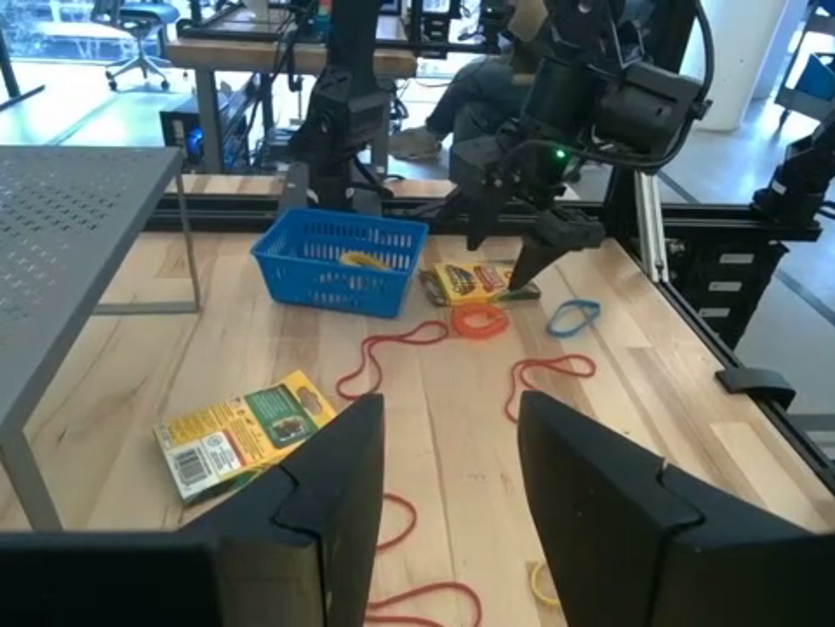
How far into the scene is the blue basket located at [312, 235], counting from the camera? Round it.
Roughly 24 in.
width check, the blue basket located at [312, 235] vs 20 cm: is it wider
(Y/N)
N
